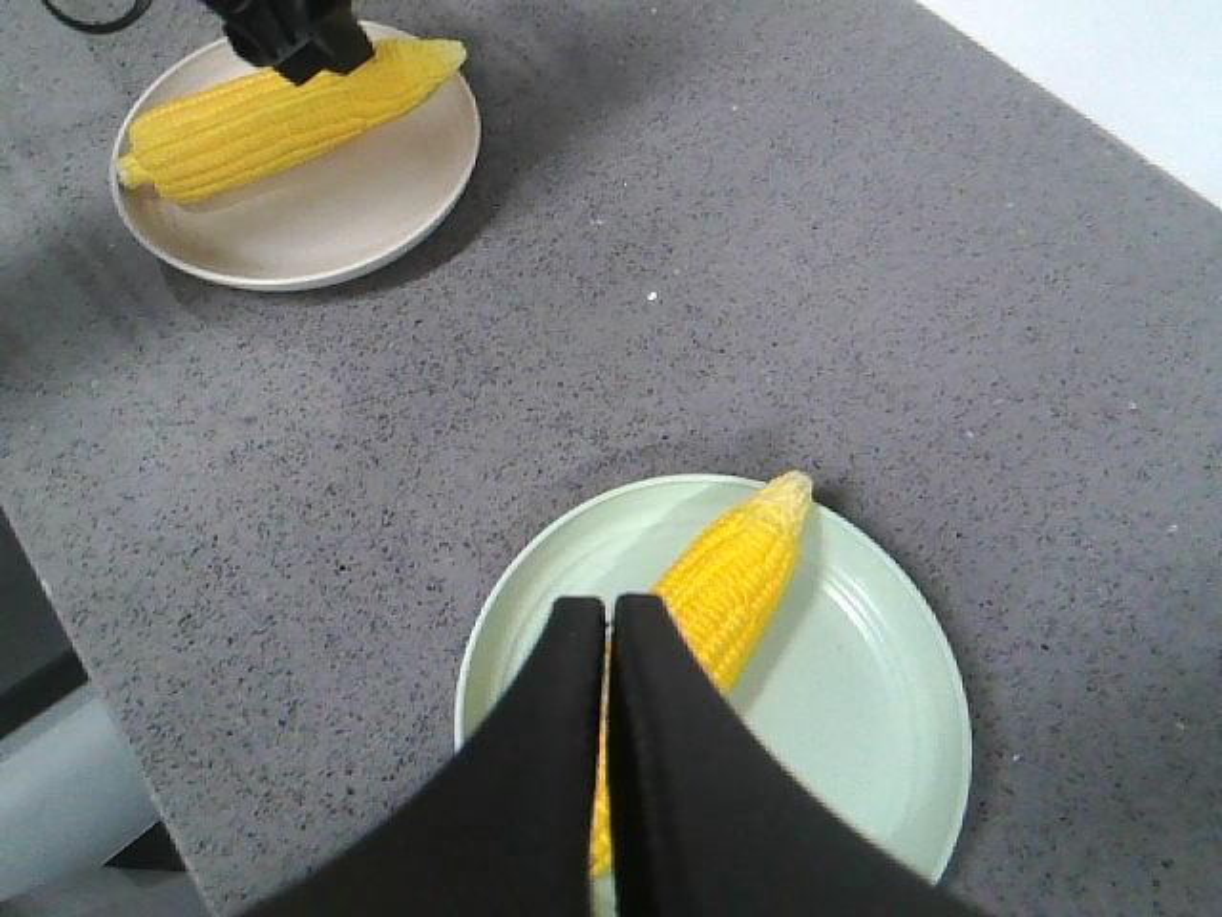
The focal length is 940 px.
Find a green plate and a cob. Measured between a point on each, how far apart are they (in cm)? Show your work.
Green plate: at (850, 686), depth ≈ 38.7 cm
Cob: at (256, 125), depth ≈ 49.3 cm
Difference in the image plane ≈ 38.6 cm
Depth difference = 49.3 − 38.7 = 10.6 cm
Total distance = √(difference in the image plane² + depth difference²) = √(38.6² + 10.6²) = 40.0 cm
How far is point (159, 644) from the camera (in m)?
0.405
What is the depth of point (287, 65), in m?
0.417
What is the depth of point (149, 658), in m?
0.403
